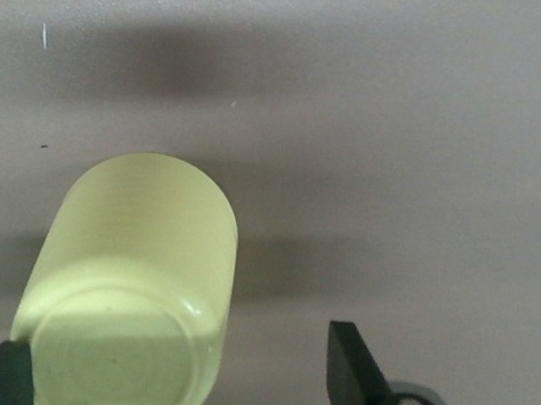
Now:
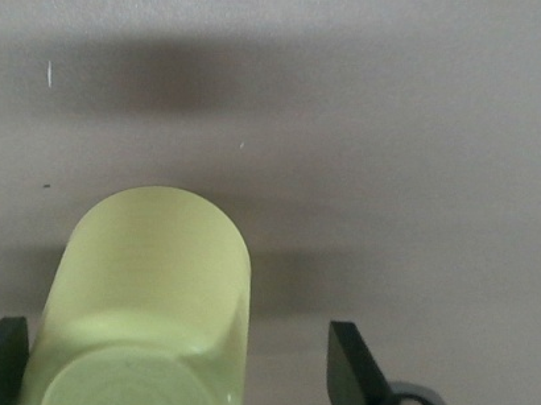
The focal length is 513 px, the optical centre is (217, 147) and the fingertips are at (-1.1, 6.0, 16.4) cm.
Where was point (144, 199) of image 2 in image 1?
[136, 164]
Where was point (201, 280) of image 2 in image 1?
[186, 239]
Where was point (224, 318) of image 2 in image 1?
[208, 272]
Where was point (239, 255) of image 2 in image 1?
[227, 221]
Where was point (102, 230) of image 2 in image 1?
[93, 189]
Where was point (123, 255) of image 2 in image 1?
[113, 210]
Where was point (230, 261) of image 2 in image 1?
[218, 225]
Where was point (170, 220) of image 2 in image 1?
[161, 183]
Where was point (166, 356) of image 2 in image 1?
[149, 300]
